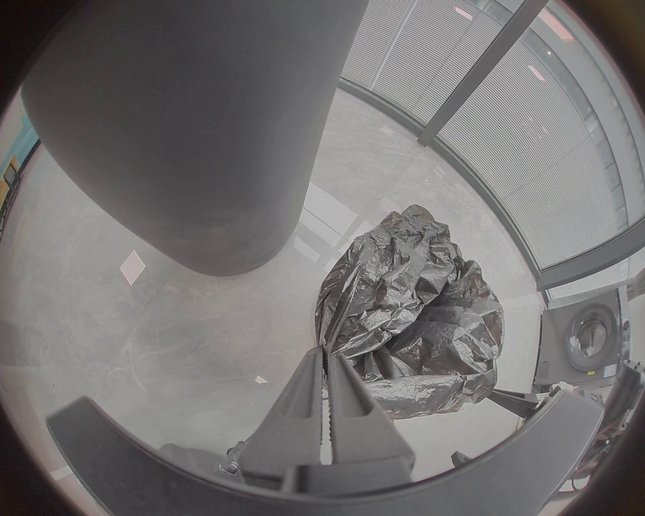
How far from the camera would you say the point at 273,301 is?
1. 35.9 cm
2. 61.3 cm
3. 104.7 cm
1.
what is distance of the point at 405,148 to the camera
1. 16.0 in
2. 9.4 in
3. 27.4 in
3.
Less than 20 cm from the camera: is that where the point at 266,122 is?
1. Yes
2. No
1.
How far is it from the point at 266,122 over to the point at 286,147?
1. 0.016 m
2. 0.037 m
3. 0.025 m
2.
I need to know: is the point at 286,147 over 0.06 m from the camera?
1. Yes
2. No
1.
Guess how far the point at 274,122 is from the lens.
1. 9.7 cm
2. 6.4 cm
1.
